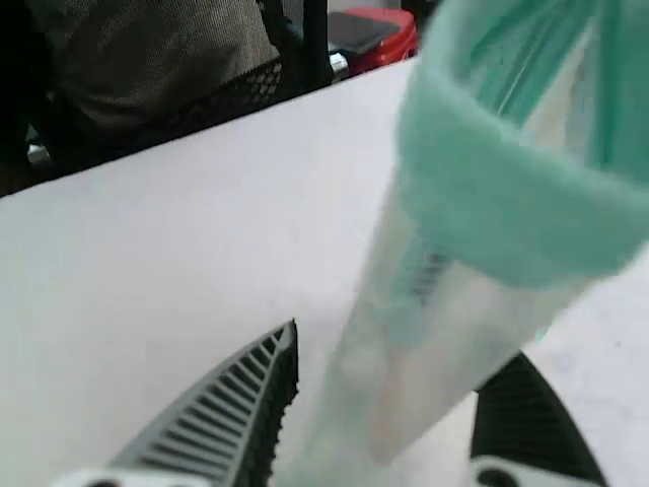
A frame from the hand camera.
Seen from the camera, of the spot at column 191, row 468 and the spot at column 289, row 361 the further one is the spot at column 289, row 361.
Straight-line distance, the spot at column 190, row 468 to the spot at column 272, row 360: 3.3 centimetres.
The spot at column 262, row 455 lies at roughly 9.4 centimetres from the camera.
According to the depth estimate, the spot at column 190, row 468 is 8.2 centimetres from the camera.
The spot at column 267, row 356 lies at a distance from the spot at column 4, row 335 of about 29.0 centimetres.
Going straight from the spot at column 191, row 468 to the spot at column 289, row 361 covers 4.0 centimetres.
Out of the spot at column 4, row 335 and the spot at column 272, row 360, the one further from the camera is the spot at column 4, row 335.
